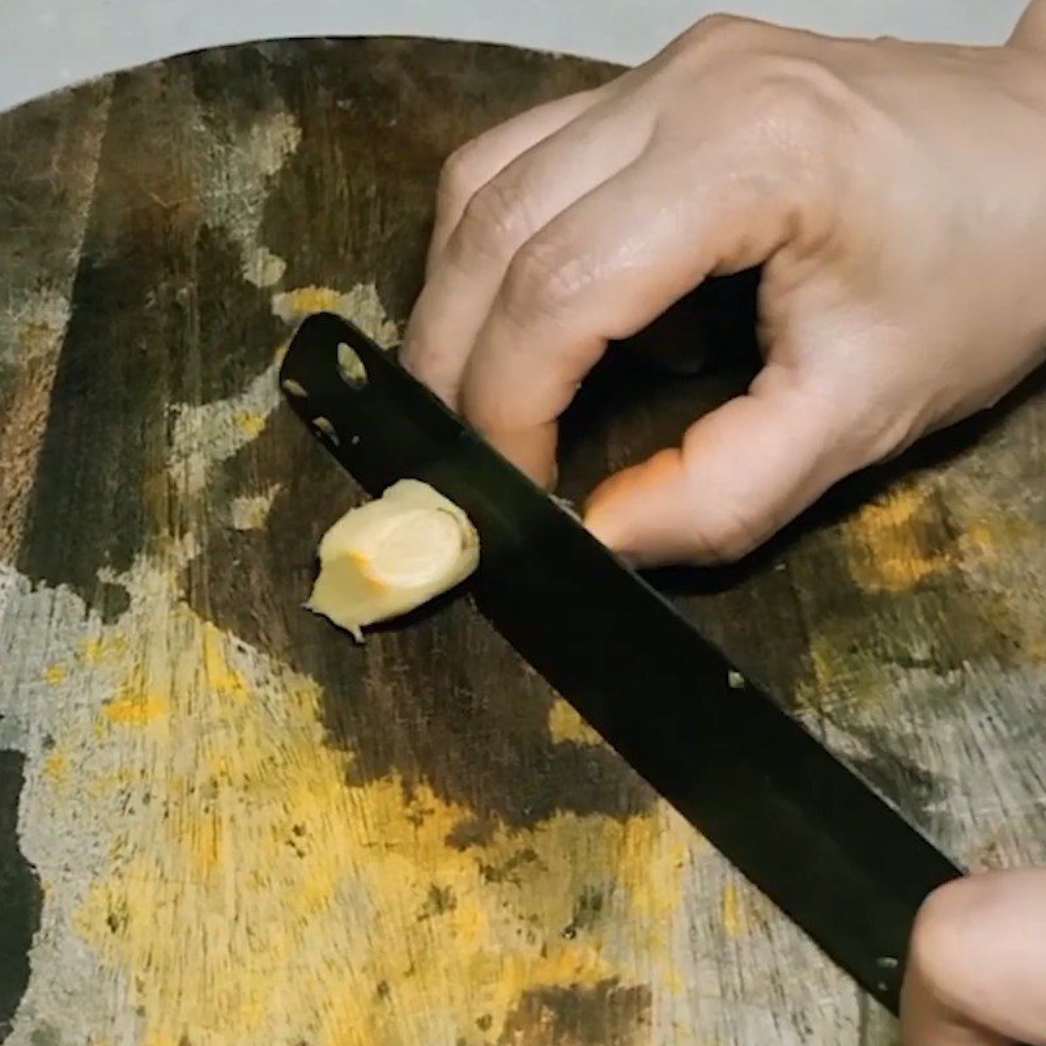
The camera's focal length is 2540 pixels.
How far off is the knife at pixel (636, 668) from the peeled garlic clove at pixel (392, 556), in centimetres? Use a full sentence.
Measured point to point, the peeled garlic clove at pixel (392, 556) and the knife at pixel (636, 668) are 5.6 cm apart.
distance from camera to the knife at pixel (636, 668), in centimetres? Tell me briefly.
The knife at pixel (636, 668) sits 48.2 cm from the camera.
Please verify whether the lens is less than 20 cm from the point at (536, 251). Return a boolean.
false
